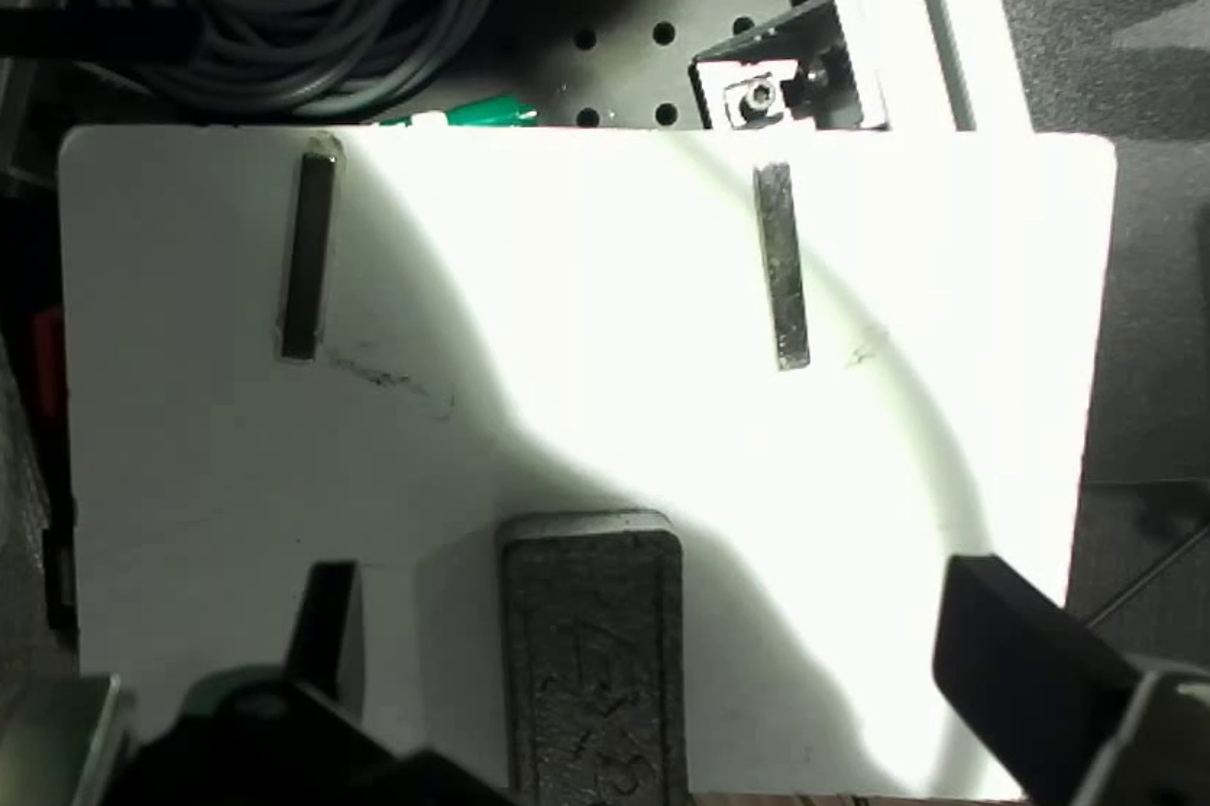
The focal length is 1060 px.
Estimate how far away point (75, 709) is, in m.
0.11
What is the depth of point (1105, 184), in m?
0.30
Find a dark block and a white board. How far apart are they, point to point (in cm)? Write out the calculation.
Dark block: at (592, 659), depth ≈ 30.0 cm
White board: at (235, 502), depth ≈ 32.2 cm
Difference in the image plane ≈ 11.4 cm
Depth difference = 32.2 − 30.0 = 2.2 cm
Straight-line distance = √(difference in the image plane² + depth difference²) = √(11.4² + 2.2²) = 11.6 cm
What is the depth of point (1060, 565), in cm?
31.3
